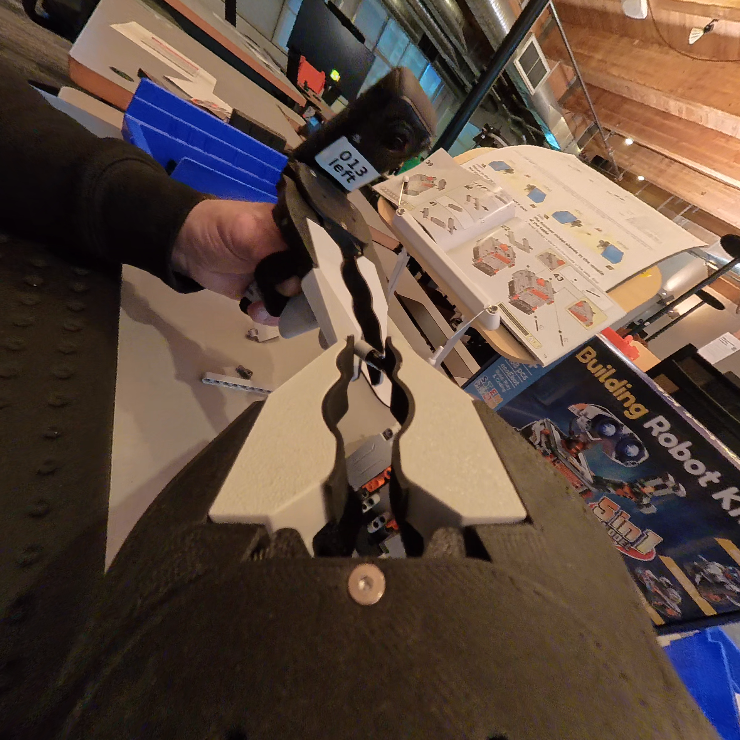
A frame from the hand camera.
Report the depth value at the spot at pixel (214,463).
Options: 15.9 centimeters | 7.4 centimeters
7.4 centimeters

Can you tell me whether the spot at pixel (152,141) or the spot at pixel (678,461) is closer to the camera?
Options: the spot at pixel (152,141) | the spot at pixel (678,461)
the spot at pixel (678,461)

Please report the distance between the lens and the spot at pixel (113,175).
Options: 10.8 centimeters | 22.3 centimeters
22.3 centimeters

